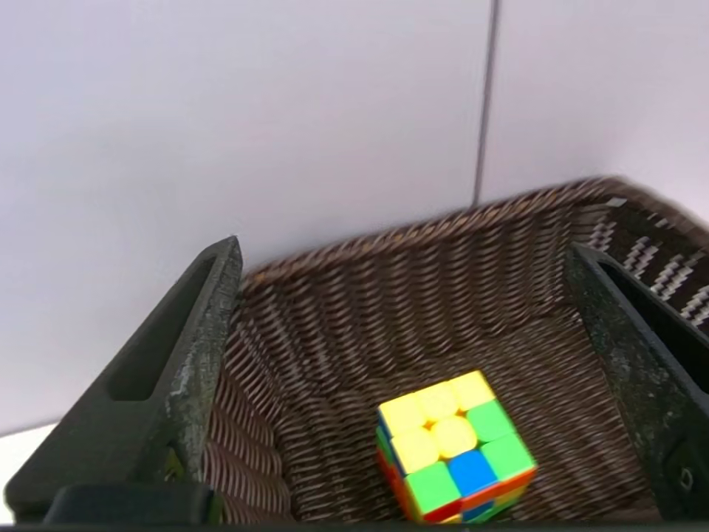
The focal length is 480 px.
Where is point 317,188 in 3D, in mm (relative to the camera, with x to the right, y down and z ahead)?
(-20, -41, 257)

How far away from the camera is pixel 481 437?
217mm

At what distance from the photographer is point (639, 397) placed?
9.3cm

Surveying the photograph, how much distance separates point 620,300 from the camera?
0.099m

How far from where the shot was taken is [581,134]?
0.896 ft

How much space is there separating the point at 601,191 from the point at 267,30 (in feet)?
0.708

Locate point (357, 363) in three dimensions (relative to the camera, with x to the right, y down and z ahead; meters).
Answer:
(0.002, 0.064, 0.313)

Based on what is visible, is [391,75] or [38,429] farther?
[38,429]

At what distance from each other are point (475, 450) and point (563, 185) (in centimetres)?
17.5

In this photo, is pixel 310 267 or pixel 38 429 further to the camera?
pixel 38 429

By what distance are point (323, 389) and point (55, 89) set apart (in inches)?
8.57

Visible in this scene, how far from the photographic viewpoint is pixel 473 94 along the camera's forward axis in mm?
240

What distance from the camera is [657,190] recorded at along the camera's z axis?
12.68 inches

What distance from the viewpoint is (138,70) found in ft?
0.648

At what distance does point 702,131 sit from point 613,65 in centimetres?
10.0

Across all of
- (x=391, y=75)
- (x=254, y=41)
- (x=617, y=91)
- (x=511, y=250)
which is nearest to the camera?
(x=254, y=41)

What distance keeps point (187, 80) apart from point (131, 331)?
165 mm

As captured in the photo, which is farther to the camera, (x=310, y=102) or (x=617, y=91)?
(x=617, y=91)

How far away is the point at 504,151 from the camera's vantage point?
269mm

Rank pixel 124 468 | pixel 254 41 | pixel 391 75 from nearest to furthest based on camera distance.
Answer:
pixel 124 468 → pixel 254 41 → pixel 391 75

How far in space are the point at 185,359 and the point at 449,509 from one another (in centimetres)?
16.3

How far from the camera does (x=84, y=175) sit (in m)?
0.224

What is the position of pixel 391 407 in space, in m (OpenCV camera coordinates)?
(0.018, 0.069, 0.231)
